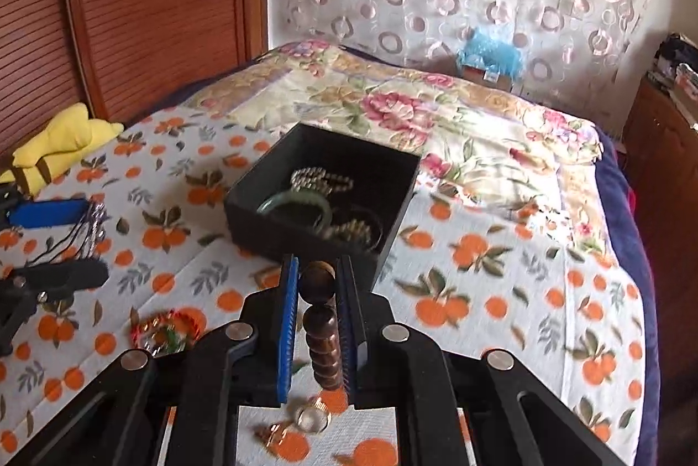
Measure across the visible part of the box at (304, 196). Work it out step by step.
Real span: about 13.9 cm
Edge pixels: (241, 177), (394, 223)
Span in the image = sqrt((394 - 241)^2 + (223 - 177)^2) = 160 px
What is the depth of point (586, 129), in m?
1.013
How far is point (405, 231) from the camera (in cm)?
30.5
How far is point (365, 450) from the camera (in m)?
0.162
